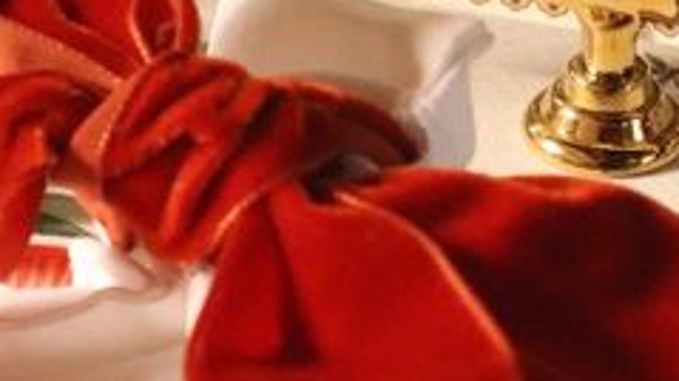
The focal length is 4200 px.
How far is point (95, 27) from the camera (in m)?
0.57
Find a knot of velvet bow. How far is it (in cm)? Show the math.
Position in the image: (211, 149)
Edge pixels: (61, 177), (390, 117)
Span in the image = √((390 − 61)² + (177 − 117)²) = 334 px
Physical span ≈ 4.3 cm
Depth = focal length × physical span ÷ span in the image = 4200 × 4.3 ÷ 334 = 54.1 cm
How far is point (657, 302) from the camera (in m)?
0.53
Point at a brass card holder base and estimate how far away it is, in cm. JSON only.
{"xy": [606, 66], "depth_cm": 66.3}
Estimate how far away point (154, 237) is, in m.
0.54
